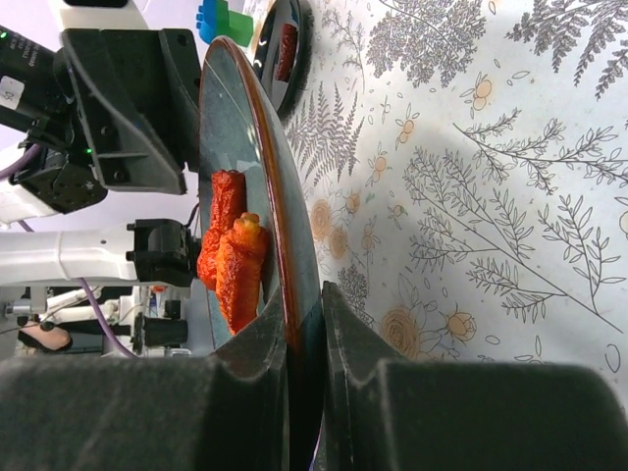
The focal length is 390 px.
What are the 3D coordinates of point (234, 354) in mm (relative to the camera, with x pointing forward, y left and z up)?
(78, 16, -23)

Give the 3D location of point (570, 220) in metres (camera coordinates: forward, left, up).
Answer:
(0.169, -0.114, 0.009)

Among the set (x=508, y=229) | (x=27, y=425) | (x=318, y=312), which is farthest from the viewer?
(x=508, y=229)

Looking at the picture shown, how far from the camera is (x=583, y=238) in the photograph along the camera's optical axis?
0.165m

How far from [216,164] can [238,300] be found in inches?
4.59

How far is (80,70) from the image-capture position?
9.08 inches

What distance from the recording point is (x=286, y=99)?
43.0cm

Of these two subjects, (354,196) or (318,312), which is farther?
(354,196)

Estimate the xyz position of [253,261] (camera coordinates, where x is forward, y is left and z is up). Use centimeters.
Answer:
(15.9, 2.5, -0.9)

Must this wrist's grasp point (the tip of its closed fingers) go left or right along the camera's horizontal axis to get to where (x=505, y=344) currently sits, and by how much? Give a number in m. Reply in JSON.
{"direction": "right", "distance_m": 0.098}

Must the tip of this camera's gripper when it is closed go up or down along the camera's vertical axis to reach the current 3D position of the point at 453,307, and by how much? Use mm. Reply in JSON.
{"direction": "down", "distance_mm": 20}

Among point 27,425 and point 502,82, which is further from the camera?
point 502,82

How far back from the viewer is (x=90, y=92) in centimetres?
24.4

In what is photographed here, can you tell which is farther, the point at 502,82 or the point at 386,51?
the point at 386,51

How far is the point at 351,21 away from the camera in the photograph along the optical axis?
340mm

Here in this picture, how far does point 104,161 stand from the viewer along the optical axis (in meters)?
0.257

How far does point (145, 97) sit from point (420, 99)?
0.183 m

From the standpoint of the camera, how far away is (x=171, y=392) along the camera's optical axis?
3.3 centimetres

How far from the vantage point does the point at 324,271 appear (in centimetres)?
35.9

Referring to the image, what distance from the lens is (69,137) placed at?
1.084 feet

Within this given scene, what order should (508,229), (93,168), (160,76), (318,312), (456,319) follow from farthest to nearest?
(93,168) → (160,76) → (456,319) → (508,229) → (318,312)

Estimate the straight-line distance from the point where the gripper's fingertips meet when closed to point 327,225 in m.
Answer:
0.212

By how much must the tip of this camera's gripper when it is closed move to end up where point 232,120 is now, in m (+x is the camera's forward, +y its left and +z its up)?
(0.039, 0.039, 0.078)

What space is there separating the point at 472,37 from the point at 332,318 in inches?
8.03

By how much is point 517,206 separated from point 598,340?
0.070 metres

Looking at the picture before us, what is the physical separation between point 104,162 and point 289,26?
0.887 ft

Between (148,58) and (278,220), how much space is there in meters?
0.225
